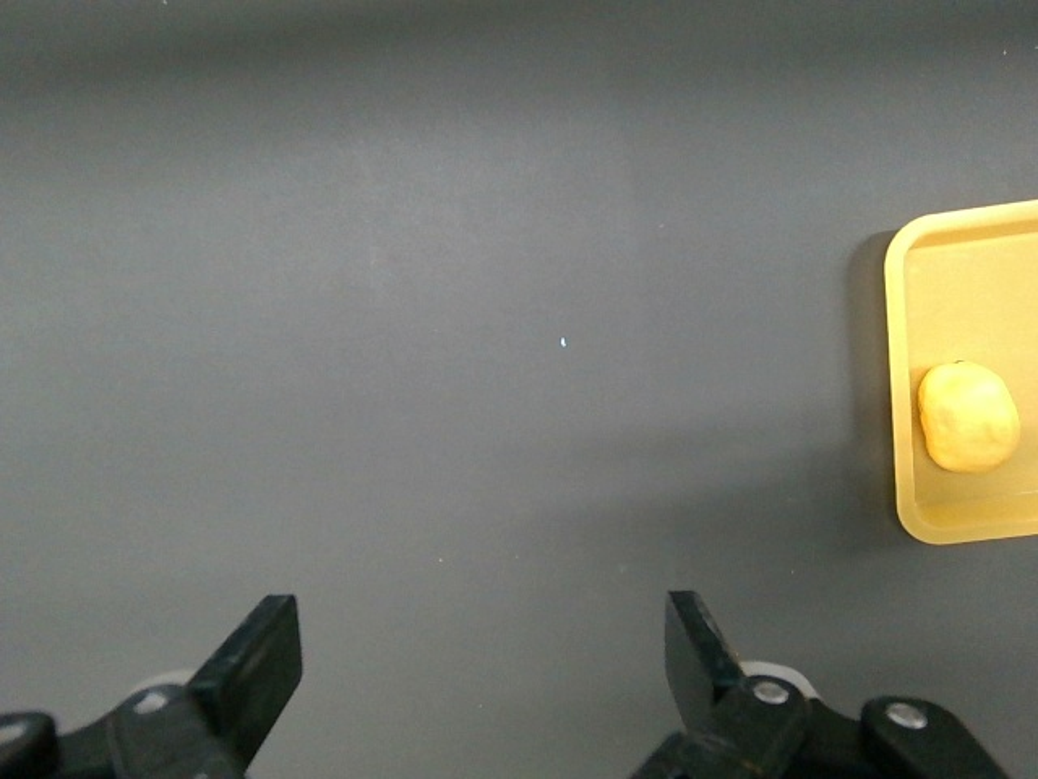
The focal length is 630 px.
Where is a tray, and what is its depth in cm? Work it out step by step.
Pixel: (960, 266)
Opposite edges: (961, 211), (961, 541)
Apparent size = 541 - 211 = 330 px
Real size ~ 26.3 cm
Depth = focal length * real size / apparent size = 630 * 26.3 / 330 = 50.2 cm
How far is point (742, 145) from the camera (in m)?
0.50
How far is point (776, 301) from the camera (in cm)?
51.2
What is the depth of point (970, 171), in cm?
49.1
